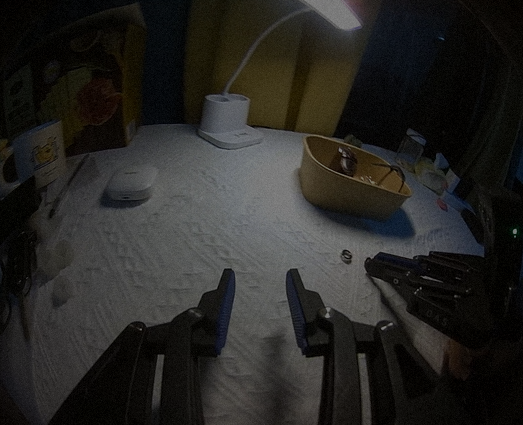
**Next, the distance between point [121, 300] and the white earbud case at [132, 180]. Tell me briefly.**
5 in

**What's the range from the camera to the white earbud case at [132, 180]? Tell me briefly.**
7 in or so.

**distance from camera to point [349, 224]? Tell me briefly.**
Somewhere near 9 in.

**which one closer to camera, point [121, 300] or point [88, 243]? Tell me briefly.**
Closer: point [121, 300]

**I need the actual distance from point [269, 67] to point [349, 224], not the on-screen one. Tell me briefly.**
Close to 13 in.

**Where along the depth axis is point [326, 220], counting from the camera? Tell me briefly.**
9 in or so.

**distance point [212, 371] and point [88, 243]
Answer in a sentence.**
That's roughly 6 in.

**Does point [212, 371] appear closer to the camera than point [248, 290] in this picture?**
Yes.

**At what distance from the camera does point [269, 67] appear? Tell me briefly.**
Roughly 12 in.

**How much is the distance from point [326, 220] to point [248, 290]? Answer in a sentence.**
It's about 5 in.

